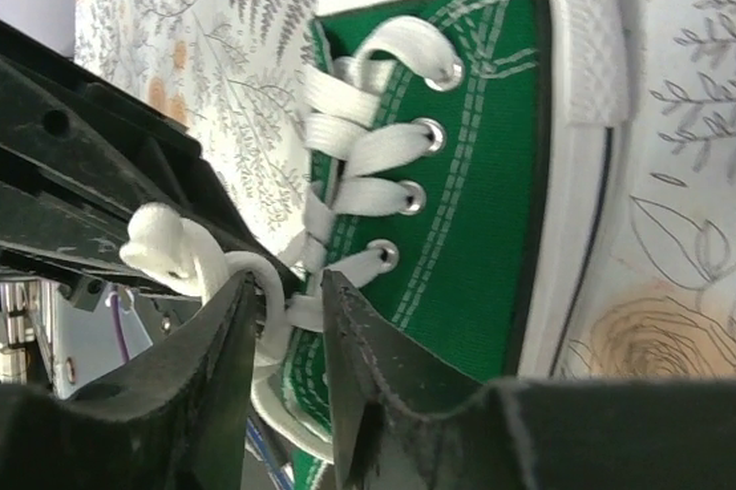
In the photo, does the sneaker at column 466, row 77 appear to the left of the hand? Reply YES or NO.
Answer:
NO.
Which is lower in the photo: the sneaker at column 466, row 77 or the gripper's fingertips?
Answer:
The gripper's fingertips.
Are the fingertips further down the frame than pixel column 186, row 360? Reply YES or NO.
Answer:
NO.
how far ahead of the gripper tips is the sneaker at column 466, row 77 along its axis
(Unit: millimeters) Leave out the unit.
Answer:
33
